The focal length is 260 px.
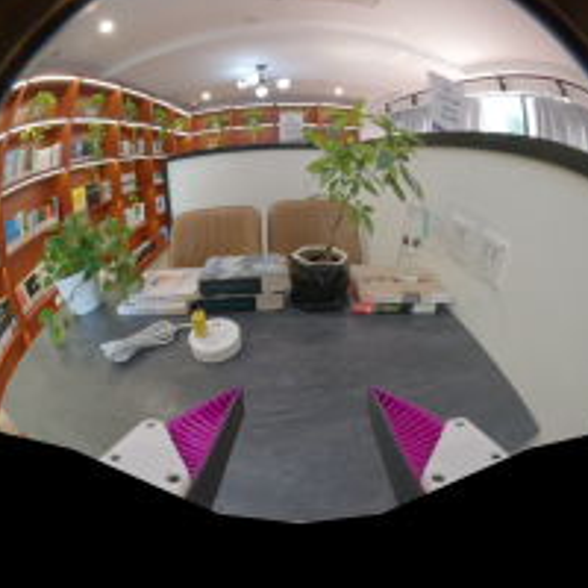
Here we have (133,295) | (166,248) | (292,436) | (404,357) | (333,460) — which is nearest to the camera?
(333,460)

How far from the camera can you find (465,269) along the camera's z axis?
0.50 metres

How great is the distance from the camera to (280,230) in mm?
1088

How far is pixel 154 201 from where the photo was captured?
2966mm

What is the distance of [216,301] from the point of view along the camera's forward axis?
0.56 m

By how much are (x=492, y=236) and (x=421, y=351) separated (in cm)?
27.8

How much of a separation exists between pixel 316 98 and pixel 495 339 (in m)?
4.96

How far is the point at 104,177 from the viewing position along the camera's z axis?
75.35 inches

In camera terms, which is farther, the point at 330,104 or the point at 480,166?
the point at 330,104

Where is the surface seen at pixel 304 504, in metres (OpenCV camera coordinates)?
(0.010, 0.242, 0.219)

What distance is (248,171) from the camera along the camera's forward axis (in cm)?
143.7

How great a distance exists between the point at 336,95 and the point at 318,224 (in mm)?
3992

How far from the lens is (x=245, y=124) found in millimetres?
3947

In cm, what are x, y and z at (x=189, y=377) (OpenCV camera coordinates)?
(-18.0, 14.4, 40.2)

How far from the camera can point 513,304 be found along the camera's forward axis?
34.6cm

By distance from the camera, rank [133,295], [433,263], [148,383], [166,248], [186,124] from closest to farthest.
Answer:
[148,383], [133,295], [433,263], [166,248], [186,124]

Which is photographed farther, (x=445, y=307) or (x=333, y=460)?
(x=445, y=307)

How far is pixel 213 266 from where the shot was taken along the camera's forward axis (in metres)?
0.61

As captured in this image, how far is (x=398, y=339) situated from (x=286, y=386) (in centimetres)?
24.6

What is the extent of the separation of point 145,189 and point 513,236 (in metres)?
3.70

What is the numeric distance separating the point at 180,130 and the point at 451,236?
462.3 cm

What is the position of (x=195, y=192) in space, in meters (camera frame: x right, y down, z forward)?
(-0.633, -0.645, 1.471)

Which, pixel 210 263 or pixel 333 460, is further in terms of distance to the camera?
pixel 210 263
